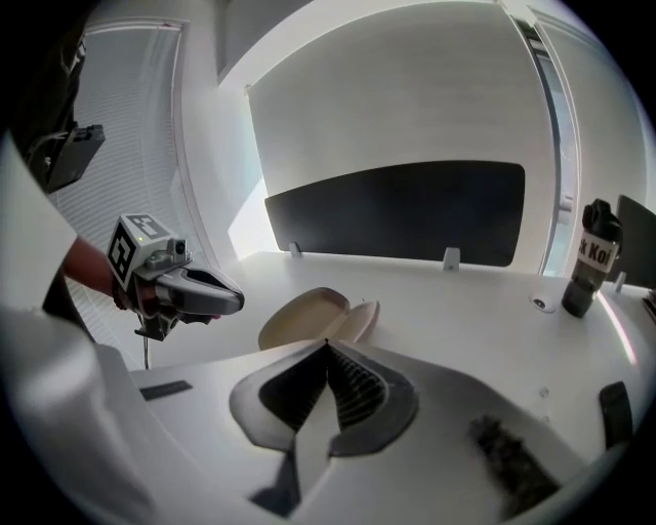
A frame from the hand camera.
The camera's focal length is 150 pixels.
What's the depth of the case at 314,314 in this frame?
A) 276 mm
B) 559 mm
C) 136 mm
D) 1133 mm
A) 276 mm

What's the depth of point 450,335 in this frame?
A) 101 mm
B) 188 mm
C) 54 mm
B) 188 mm

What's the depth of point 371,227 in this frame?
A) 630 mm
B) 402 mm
B) 402 mm

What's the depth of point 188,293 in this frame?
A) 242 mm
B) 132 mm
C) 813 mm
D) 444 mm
B) 132 mm

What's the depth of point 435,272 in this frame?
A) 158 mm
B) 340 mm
B) 340 mm

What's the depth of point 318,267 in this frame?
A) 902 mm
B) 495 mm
B) 495 mm

